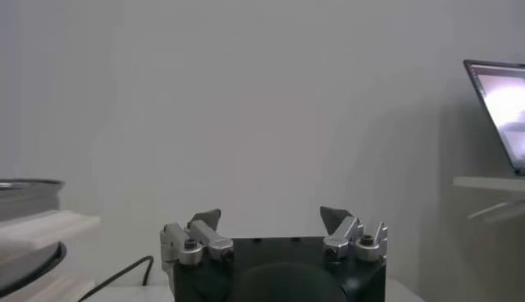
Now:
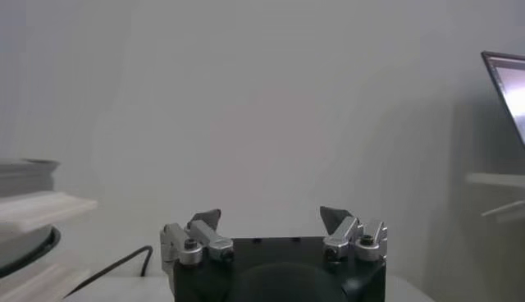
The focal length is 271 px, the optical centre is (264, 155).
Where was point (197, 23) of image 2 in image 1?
[191, 41]
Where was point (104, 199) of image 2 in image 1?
[106, 211]
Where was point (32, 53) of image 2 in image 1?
[35, 75]
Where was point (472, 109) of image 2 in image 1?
[457, 115]
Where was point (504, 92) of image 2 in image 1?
[486, 98]
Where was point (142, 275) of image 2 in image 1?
[144, 284]
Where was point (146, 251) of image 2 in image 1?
[147, 261]
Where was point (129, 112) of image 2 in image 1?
[128, 128]
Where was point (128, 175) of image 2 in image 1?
[128, 188]
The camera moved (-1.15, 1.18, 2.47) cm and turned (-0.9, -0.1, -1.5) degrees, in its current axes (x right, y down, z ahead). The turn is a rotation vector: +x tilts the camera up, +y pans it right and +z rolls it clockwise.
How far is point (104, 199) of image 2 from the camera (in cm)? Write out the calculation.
In image 1: (106, 211)
Lens distortion: small
Without the rotation = (106, 211) rotated by (0.9, 0.1, 1.5) degrees = (106, 202)
Shift in y = 202 - 199 = 3 px, too small to triangulate
Estimated depth ≈ 49.8 cm
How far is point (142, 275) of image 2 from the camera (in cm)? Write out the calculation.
In image 1: (144, 284)
Lens distortion: small
Without the rotation = (144, 284) rotated by (0.9, 0.1, 1.5) degrees = (142, 276)
Shift in y = 276 - 275 = 1 px, too small to triangulate
Estimated depth ≈ 49.6 cm
